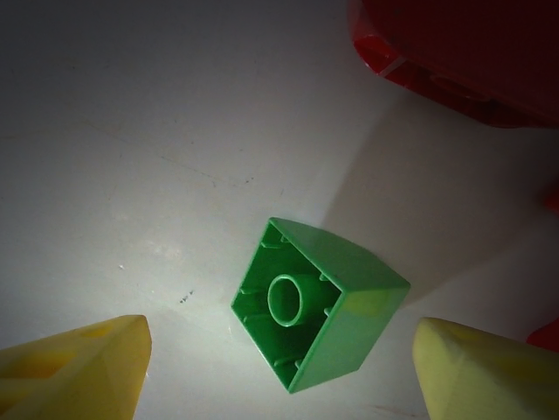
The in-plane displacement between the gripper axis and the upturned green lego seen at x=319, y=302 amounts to 9 mm right and 13 mm up.
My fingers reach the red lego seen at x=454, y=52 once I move 29 mm right, 70 mm up and 5 mm back.
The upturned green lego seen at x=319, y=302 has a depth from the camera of 86 mm.
